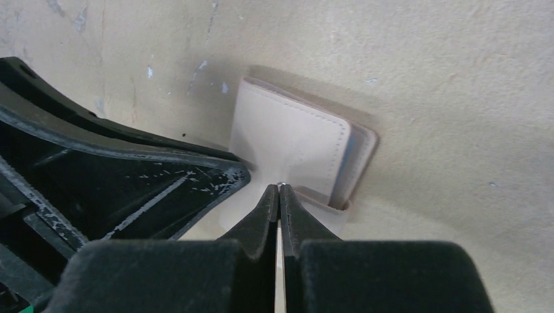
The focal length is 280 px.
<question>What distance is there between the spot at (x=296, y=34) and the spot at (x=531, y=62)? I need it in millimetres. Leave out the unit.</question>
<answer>100</answer>
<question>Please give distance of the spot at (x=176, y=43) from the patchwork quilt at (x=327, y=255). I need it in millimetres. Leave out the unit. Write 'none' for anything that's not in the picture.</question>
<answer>none</answer>
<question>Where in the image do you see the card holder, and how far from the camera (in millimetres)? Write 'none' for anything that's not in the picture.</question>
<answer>(x=297, y=139), 153 mm</answer>
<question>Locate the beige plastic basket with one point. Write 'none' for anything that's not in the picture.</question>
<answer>none</answer>
